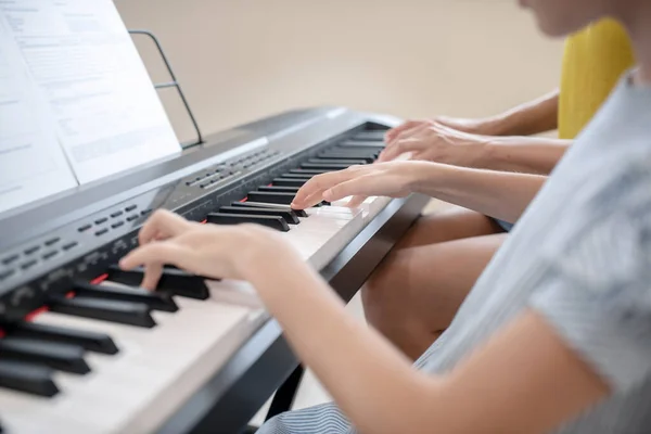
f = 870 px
Give me the range from the camera to the black piano key at 105,310. (Unit: cm) Leave out the unit. Answer: 69.1
How far off is pixel 51,256 from whoever took this picture, in cm? Leave out the unit. Answer: 72.6
Camera-to-pixel 34,98 range, in cm? Leave out the unit. Answer: 87.6
Need the closer of pixel 540,145 and pixel 145,326 to the camera. Answer: pixel 145,326
In the actual world, the black piano key at 105,310 is how far from pixel 51,256, in cm? Leave out the unit. Answer: 7.7
